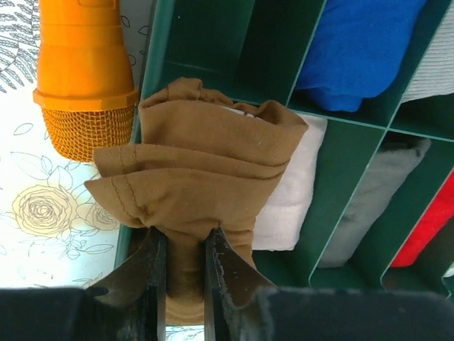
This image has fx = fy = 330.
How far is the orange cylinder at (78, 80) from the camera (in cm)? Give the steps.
True span ≈ 4.2 cm
Edges: (37, 80), (132, 80)
Span in pixels = 132 - 37 = 95 px
Depth = focal length × true span / span in pixels = 330 × 4.2 / 95 = 14.6 cm
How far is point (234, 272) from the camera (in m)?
0.087
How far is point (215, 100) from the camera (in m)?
0.117
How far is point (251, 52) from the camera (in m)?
0.177
